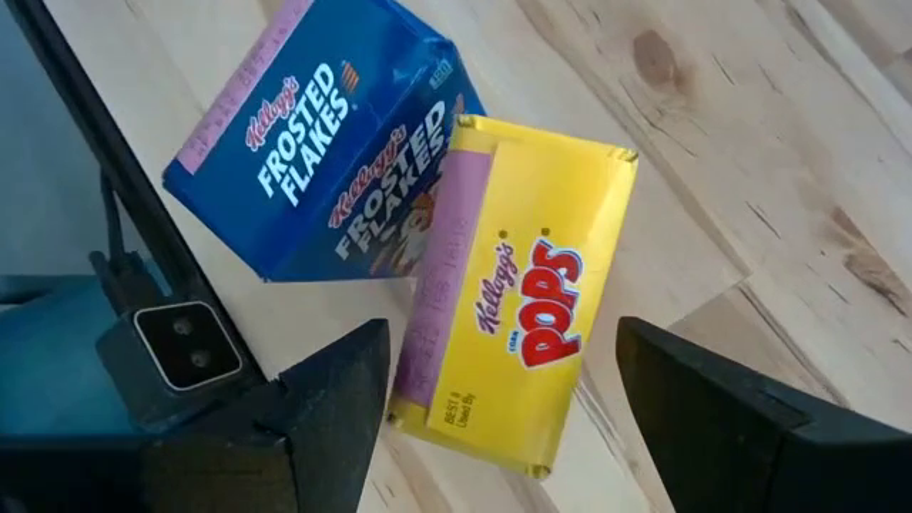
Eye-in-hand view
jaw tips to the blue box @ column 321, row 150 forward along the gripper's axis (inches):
0.4
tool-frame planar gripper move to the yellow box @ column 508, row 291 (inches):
0.1 to the left, then 0.7 up
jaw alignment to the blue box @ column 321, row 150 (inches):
1.7 to the left, then 1.6 up
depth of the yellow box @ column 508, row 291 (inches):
3.6
